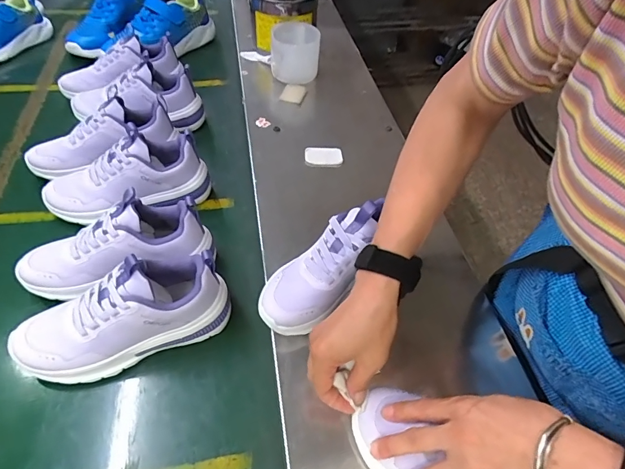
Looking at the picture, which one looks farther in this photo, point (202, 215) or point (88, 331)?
point (202, 215)

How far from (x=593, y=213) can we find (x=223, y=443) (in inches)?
14.36

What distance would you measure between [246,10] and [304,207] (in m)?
0.526

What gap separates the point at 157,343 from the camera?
42.0 centimetres

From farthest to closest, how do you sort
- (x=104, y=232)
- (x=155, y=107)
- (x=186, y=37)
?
(x=186, y=37) > (x=155, y=107) > (x=104, y=232)

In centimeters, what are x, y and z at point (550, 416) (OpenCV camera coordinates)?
(16.0, 12.3, 26.6)

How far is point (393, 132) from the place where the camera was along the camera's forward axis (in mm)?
703

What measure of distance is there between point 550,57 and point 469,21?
201.6 cm

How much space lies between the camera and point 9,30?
77.7 cm

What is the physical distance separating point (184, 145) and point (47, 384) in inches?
12.50

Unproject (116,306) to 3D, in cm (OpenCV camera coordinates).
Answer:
(-18.7, 6.9, 37.6)

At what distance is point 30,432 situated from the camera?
0.379m

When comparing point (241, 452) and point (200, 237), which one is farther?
point (200, 237)

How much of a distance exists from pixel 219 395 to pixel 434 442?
0.220m

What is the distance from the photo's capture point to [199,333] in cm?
43.0

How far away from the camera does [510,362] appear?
1.503 feet

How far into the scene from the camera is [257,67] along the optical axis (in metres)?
0.790

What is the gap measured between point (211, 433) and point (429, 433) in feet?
0.697

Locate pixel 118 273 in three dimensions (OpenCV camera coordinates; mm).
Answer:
(-191, 38, 389)

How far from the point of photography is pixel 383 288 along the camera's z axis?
0.335m

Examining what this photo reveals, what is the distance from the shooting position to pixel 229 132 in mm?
727

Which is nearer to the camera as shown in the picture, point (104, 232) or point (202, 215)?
point (104, 232)

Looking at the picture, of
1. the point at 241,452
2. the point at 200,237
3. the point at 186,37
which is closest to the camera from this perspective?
the point at 241,452
